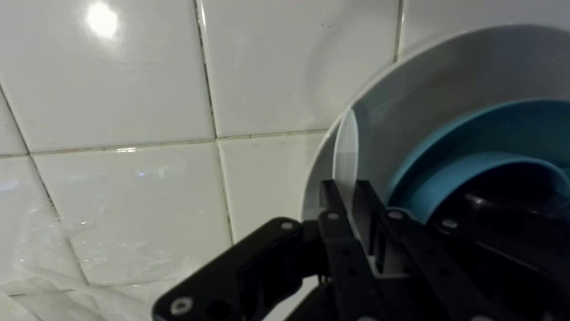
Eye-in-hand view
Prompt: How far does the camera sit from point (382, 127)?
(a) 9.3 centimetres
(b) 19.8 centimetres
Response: (b)

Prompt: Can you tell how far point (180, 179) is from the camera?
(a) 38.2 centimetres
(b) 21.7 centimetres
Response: (b)

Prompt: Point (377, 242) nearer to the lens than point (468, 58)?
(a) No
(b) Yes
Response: (b)

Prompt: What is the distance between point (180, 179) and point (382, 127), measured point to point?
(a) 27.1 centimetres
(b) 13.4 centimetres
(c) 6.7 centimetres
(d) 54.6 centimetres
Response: (b)

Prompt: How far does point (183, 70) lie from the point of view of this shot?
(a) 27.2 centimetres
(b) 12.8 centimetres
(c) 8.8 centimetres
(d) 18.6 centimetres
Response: (d)

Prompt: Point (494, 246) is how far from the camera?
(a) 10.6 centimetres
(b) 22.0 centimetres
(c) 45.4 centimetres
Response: (a)

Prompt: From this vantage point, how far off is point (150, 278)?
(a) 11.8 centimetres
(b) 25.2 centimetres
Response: (b)

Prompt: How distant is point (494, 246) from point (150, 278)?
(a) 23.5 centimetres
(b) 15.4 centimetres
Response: (a)

